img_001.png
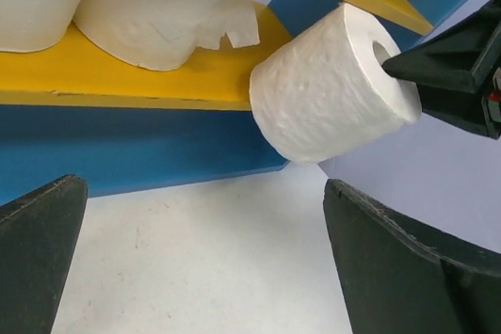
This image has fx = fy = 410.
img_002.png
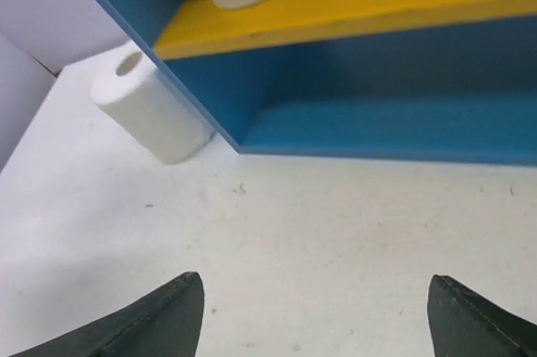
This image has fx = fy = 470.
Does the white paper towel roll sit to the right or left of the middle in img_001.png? Right.
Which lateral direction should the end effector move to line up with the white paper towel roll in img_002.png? Left.
